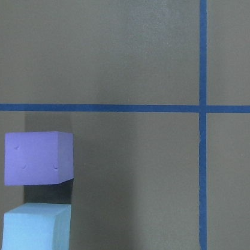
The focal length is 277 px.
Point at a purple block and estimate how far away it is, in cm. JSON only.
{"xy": [38, 159], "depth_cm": 31.7}
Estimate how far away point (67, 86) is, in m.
0.385
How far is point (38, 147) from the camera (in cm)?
31.9
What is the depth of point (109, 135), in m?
0.381
